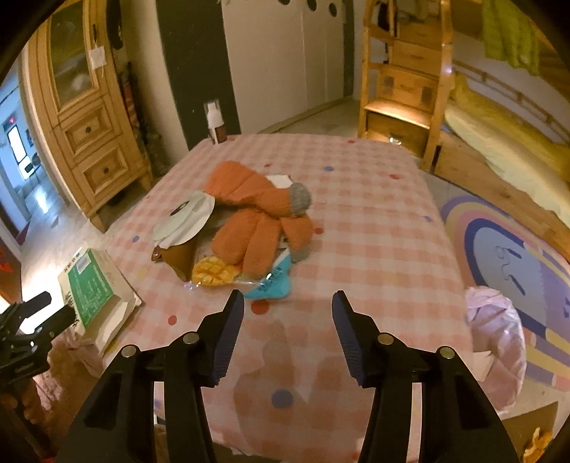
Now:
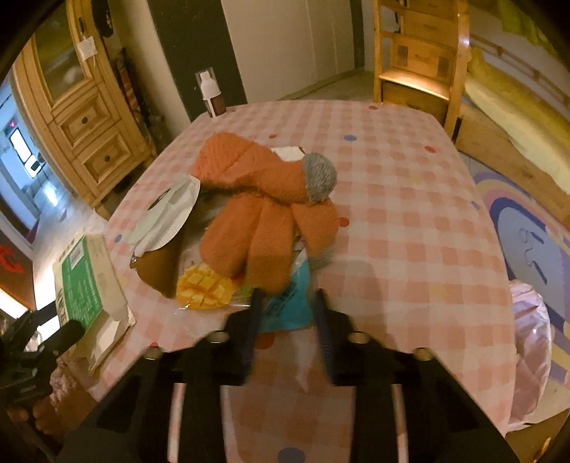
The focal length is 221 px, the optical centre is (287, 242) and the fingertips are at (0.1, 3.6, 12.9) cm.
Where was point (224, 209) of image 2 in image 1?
[230, 219]
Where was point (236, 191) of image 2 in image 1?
[240, 207]
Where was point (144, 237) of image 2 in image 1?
[170, 234]
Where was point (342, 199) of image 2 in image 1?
[318, 215]
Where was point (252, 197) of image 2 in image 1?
[252, 212]
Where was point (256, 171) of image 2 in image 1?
[257, 194]
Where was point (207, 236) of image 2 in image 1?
[218, 237]
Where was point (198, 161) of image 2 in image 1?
[210, 182]
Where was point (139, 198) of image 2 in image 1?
[153, 207]
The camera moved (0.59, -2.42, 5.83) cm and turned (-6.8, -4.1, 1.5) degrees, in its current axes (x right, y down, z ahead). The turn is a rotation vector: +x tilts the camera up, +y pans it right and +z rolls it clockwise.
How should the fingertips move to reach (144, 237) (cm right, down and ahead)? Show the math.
Match in image 1: (170, 234)
Lens distortion: too large to triangulate
Estimated depth ~ 13.9 cm
Right of the camera ~ -10.7 cm
Down from the camera ~ -0.4 cm
Offset = (right, down, depth) - fingertips = (-10.7, -0.4, 13.9) - (0.1, 3.6, 12.9) = (-10.8, -4.0, 1.0) cm
Between the fingers? no
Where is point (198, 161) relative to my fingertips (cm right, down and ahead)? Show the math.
Match in image 1: (210, 182)
Lens distortion: too large to triangulate
Estimated depth ~ 18.4 cm
Right of the camera ~ -8.3 cm
Down from the camera ~ -7.5 cm
Offset = (right, down, depth) - fingertips = (-8.3, -7.5, 18.4) - (0.1, 3.6, 12.9) = (-8.4, -11.1, 5.5) cm
Between the fingers? no
